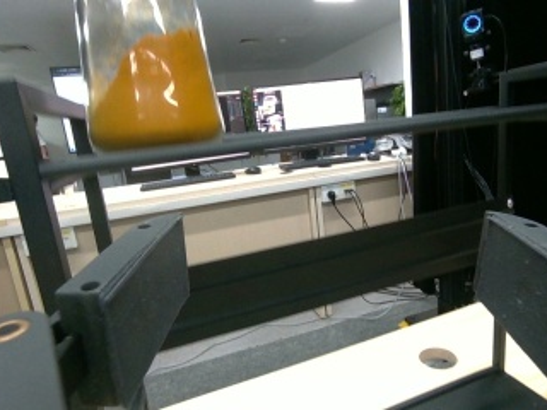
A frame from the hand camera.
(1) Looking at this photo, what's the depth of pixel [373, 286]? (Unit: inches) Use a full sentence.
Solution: In this image, the depth of pixel [373, 286] is roughly 11.8 in.
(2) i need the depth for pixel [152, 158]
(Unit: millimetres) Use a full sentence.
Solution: The depth of pixel [152, 158] is 148 mm.
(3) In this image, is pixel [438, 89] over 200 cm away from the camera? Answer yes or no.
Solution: No.
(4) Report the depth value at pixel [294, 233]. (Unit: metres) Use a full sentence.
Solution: Pixel [294, 233] appears at a camera distance of 1.621 m.
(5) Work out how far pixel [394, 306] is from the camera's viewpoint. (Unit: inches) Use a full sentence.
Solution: Measured from the camera, pixel [394, 306] is 72.7 in away.
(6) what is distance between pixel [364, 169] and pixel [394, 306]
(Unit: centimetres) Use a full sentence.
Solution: The straight-line distance between pixel [364, 169] and pixel [394, 306] is 73.2 cm.
